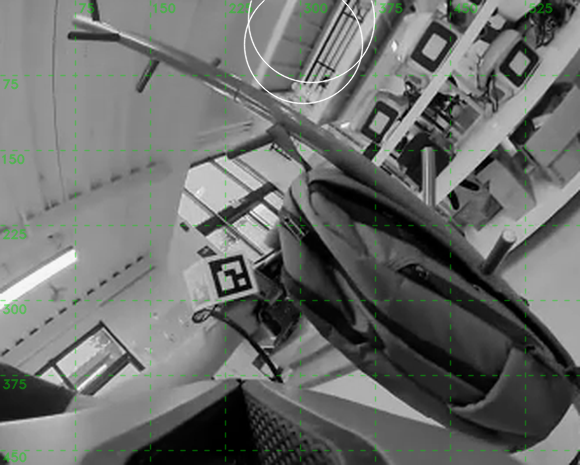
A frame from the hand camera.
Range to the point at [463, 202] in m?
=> 1.80
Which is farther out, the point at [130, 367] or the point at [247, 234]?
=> point at [247, 234]
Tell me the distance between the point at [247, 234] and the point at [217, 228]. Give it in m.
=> 0.69
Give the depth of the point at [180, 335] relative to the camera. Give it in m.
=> 3.15
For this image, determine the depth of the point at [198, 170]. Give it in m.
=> 6.26
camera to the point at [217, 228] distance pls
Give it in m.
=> 5.53
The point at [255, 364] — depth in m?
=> 3.51
